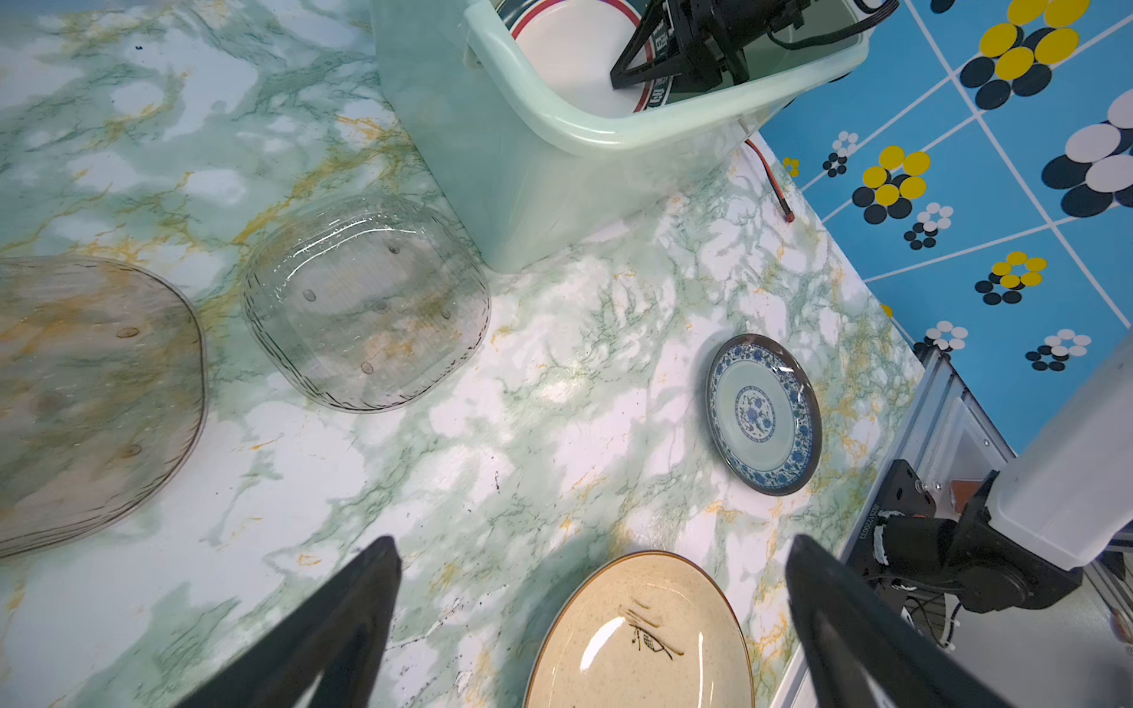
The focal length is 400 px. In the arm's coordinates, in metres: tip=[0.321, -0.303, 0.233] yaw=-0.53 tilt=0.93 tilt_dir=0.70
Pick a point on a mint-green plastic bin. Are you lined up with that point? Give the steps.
Mint-green plastic bin: at (544, 170)
Spot straight below the gripper: (458, 524)
Error right in the picture ≈ 0.005 m
Error up in the picture ≈ 0.168 m
Picture right, in the arm's axes = (cos(yaw), sin(yaw)) = (cos(-0.53), sin(-0.53)) = (0.863, -0.506)
Picture up, in the arm's axes = (-sin(yaw), cos(yaw)) = (0.506, 0.863)
Move = error right × picture right + error up × picture up = 0.005 × (0.863, -0.506) + 0.168 × (0.506, 0.863) = (0.089, 0.142) m
Goal = tip + move = (0.321, -0.303) + (0.089, 0.142) = (0.410, -0.161) m
Length of the move = √(0.089² + 0.142²) = 0.168 m
Lined up (within 0.02 m)? 0.168 ≥ 0.02, so no
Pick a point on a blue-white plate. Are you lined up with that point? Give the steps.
Blue-white plate: at (765, 421)
Spot straight below the gripper: (458, 524)
Error right in the picture ≈ 0.303 m
Error up in the picture ≈ 0.088 m
Picture right, in the arm's axes = (cos(yaw), sin(yaw)) = (cos(-0.53), sin(-0.53)) = (0.863, -0.506)
Picture up, in the arm's axes = (-sin(yaw), cos(yaw)) = (0.506, 0.863)
Move = error right × picture right + error up × picture up = 0.303 × (0.863, -0.506) + 0.088 × (0.506, 0.863) = (0.306, -0.077) m
Goal = tip + move = (0.321, -0.303) + (0.306, -0.077) = (0.627, -0.380) m
Length of the move = √(0.306² + (-0.077)²) = 0.316 m
Lined up (within 0.02 m)? 0.316 ≥ 0.02, so no
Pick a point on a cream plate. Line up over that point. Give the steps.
Cream plate: at (643, 642)
Spot straight below the gripper: (458, 524)
Error right in the picture ≈ 0.143 m
Error up in the picture ≈ -0.078 m
Picture right, in the arm's axes = (cos(yaw), sin(yaw)) = (cos(-0.53), sin(-0.53)) = (0.863, -0.506)
Picture up, in the arm's axes = (-sin(yaw), cos(yaw)) = (0.506, 0.863)
Move = error right × picture right + error up × picture up = 0.143 × (0.863, -0.506) + (-0.078) × (0.506, 0.863) = (0.084, -0.140) m
Goal = tip + move = (0.321, -0.303) + (0.084, -0.140) = (0.405, -0.443) m
Length of the move = √(0.084² + (-0.140)²) = 0.163 m
Lined up before moving (within 0.02 m)? 0.163 ≥ 0.02, so no
